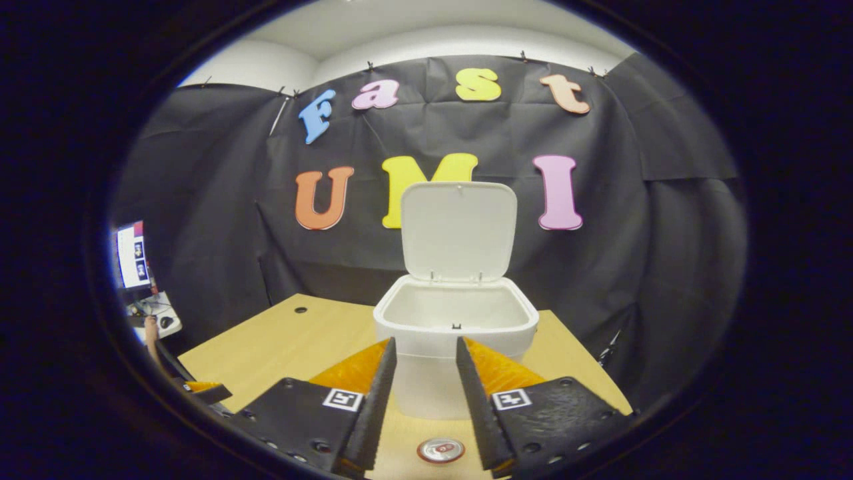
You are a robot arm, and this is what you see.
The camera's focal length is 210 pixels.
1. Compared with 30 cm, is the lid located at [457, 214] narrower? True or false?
true
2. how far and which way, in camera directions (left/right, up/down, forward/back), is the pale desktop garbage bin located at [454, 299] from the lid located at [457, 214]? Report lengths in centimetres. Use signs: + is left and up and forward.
0.0, -17.7, 3.4
